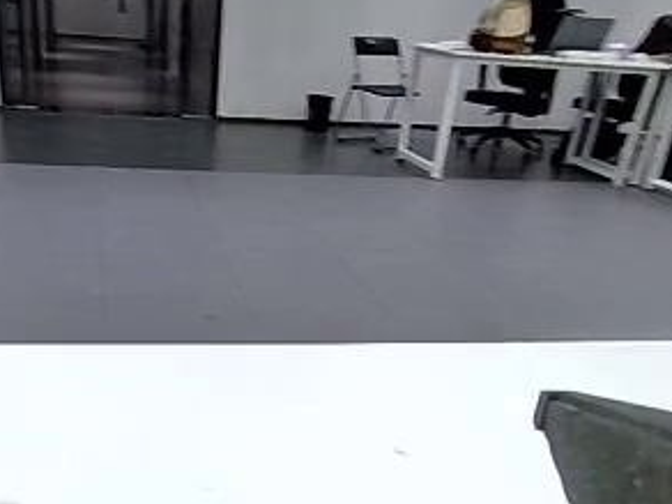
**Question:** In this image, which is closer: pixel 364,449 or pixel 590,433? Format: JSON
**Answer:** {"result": "pixel 590,433"}

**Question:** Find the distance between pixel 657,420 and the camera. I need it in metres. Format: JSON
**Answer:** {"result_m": 0.080}

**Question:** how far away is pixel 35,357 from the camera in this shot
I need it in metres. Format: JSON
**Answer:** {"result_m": 0.385}

